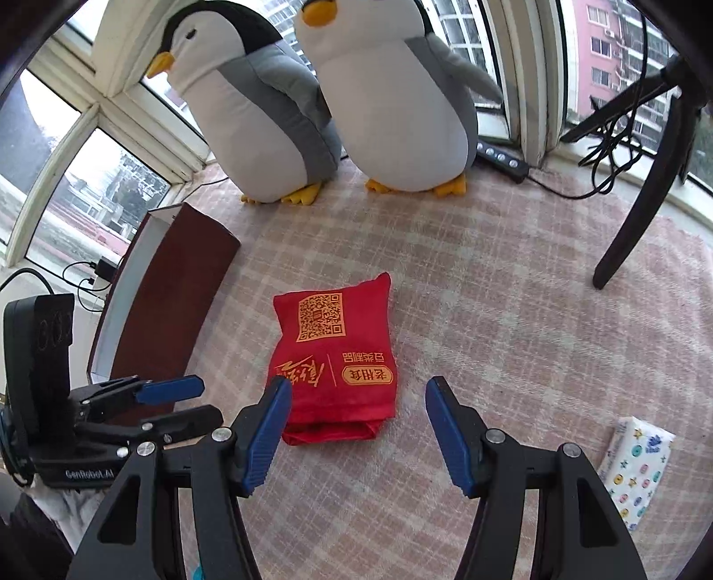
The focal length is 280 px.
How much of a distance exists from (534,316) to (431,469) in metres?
0.130

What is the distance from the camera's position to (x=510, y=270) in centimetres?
18.6

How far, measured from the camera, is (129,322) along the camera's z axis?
0.228 meters

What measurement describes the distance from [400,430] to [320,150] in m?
0.277

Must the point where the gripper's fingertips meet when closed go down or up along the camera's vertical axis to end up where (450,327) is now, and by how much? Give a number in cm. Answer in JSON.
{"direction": "up", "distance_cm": 2.3}

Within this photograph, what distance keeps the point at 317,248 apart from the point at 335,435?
0.180 metres

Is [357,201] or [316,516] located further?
[357,201]

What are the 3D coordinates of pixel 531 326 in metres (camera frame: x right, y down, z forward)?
(0.123, 0.012, 0.167)

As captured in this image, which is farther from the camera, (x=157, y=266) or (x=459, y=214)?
(x=157, y=266)

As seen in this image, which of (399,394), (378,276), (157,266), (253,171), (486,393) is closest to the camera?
(486,393)

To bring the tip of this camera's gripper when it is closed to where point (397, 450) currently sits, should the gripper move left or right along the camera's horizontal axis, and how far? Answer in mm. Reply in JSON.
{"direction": "right", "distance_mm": 27}

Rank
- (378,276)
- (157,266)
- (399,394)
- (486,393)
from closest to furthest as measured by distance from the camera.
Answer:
(486,393) < (399,394) < (378,276) < (157,266)

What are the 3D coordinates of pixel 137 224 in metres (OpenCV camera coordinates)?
(-0.573, -0.222, 0.521)

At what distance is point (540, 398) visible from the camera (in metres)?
0.149

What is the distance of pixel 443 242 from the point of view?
0.717 ft

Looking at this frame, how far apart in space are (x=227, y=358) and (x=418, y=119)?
11.49 inches

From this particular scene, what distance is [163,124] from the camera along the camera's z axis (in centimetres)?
39.7

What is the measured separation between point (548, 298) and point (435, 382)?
0.421 ft

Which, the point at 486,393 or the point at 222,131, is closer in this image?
the point at 486,393

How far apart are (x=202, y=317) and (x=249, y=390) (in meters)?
0.134

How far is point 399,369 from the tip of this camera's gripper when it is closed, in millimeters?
76

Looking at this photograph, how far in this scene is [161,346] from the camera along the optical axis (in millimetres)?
271

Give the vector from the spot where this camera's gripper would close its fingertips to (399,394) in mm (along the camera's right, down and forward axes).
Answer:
(29, 25, 63)

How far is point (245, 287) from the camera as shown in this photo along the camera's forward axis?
30.3 cm

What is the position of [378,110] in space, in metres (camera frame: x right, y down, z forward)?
(0.015, -0.148, 0.166)

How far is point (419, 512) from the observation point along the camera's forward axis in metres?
0.153

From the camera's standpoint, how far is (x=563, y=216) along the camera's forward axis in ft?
0.583
